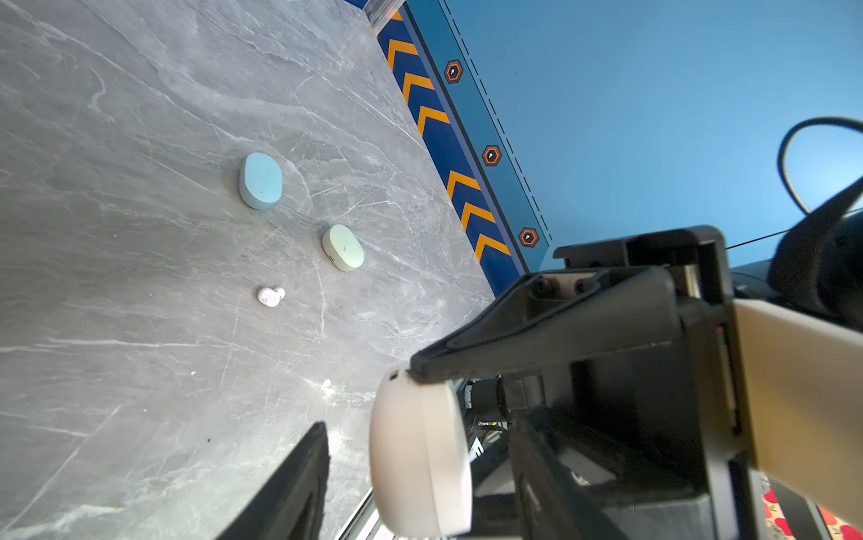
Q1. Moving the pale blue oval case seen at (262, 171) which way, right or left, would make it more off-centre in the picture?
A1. left

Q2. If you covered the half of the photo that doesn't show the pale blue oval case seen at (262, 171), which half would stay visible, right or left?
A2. left

